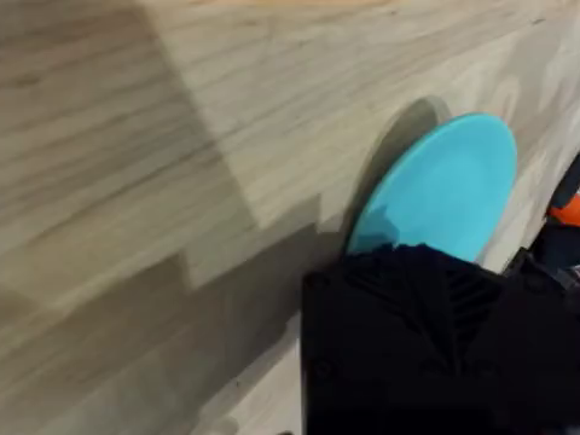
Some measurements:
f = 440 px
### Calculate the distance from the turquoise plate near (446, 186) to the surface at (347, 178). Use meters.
~0.058 meters

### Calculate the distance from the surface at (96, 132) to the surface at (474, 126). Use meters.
~0.158 meters

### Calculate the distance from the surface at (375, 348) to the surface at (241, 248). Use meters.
~0.050 meters

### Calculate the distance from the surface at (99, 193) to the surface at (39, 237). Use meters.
~0.014 meters

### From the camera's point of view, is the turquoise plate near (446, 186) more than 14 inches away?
No

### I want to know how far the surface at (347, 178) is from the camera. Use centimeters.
~17.1 centimeters

